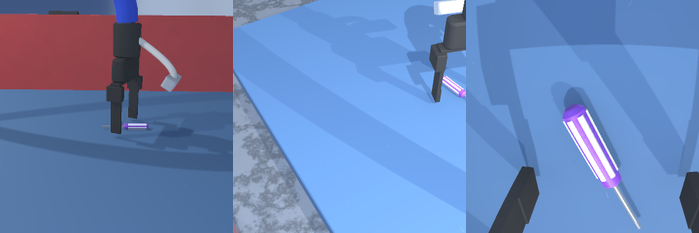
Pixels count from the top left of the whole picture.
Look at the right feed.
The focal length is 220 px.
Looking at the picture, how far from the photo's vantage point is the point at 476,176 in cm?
16.5

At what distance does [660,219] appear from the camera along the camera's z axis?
0.541ft

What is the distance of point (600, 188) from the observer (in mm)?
155

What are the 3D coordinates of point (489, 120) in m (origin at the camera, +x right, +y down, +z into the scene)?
(-0.063, 0.003, 0.141)

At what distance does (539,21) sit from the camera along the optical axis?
111 millimetres

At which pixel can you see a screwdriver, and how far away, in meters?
(594, 150), 0.125 meters

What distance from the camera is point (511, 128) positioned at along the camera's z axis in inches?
5.56

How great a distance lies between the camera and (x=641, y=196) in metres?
0.155

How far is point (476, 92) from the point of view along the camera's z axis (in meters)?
0.133

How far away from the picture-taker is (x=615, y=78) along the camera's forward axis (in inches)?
4.73
